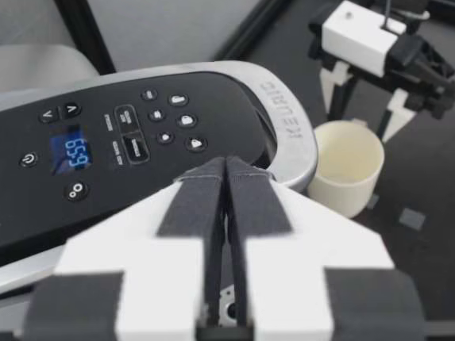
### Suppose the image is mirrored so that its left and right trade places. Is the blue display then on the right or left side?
right

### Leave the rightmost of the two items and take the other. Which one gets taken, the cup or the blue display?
the blue display

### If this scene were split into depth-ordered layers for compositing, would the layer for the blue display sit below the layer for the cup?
no

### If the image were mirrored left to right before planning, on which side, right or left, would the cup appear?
left

